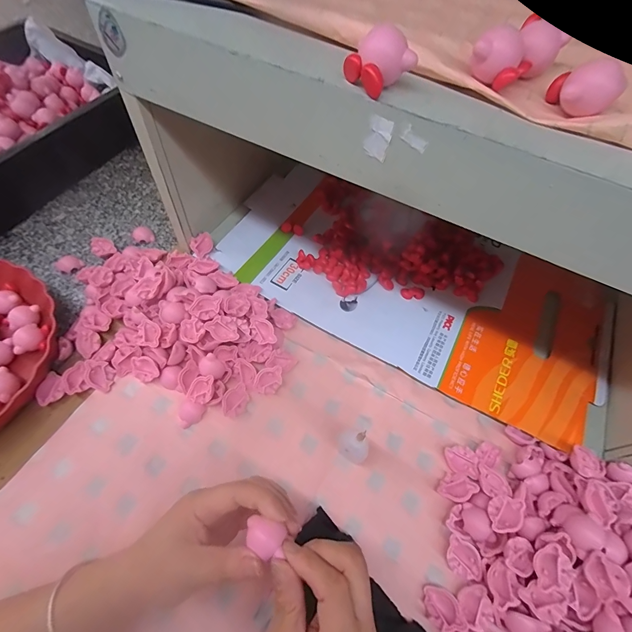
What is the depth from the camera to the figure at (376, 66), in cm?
19.8
